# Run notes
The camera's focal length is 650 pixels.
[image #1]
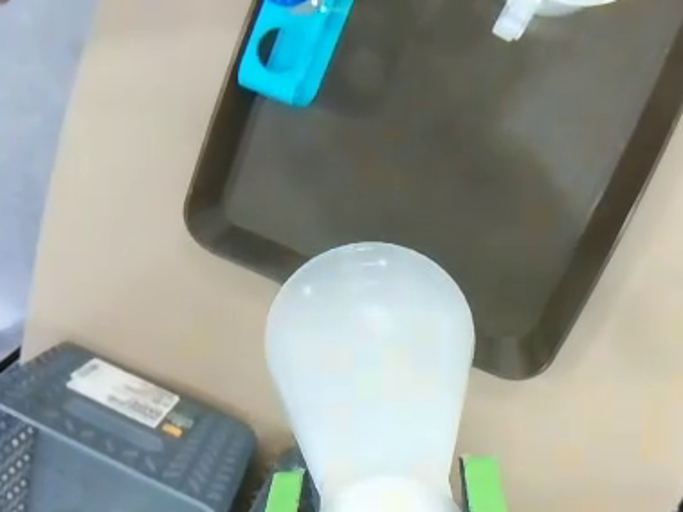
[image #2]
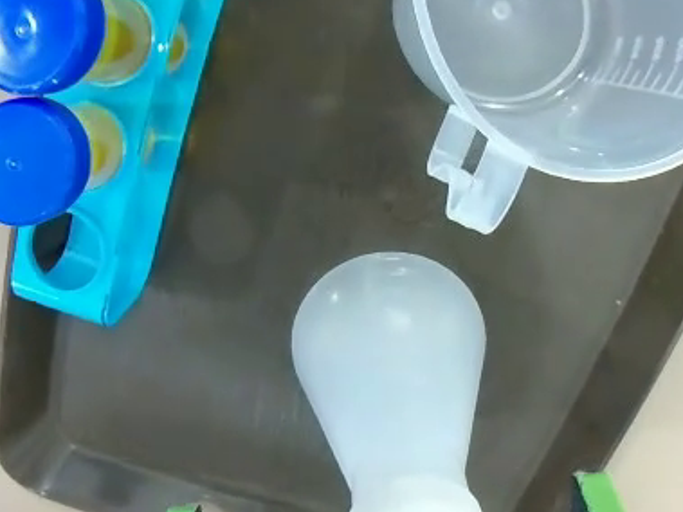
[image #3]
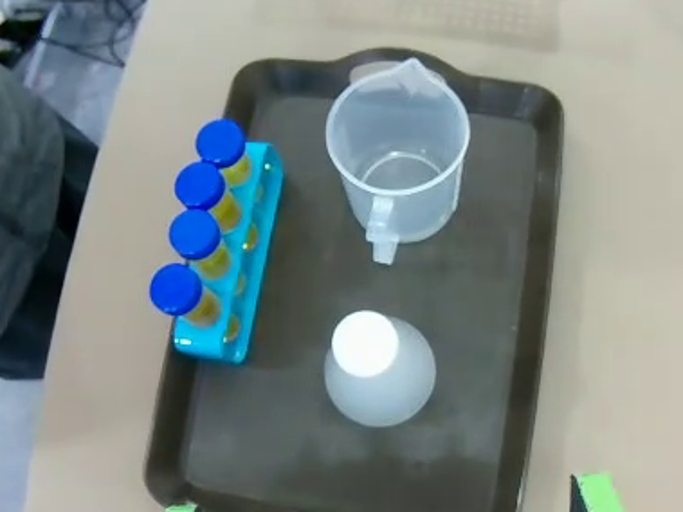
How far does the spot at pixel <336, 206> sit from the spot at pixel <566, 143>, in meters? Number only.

0.208

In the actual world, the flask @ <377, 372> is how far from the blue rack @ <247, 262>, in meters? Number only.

0.183

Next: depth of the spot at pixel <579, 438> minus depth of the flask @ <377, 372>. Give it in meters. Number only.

0.109

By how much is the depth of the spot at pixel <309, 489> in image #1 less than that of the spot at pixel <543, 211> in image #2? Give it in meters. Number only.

0.124

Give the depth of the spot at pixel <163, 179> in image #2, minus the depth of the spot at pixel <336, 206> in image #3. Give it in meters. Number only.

-0.293

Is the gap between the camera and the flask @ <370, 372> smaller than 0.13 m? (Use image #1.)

No.

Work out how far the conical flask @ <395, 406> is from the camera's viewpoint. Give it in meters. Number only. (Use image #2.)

0.191

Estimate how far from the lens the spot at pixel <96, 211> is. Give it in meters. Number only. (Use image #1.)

0.505

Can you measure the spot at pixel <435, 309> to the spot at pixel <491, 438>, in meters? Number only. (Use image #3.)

0.110

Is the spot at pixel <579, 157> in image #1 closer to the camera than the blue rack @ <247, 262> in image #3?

Yes.

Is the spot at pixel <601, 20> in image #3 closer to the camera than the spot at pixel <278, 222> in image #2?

No.

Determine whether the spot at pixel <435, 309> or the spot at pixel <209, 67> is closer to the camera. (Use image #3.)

spot at pixel <435, 309>

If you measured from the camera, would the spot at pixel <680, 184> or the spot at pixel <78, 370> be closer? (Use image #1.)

spot at pixel <680, 184>

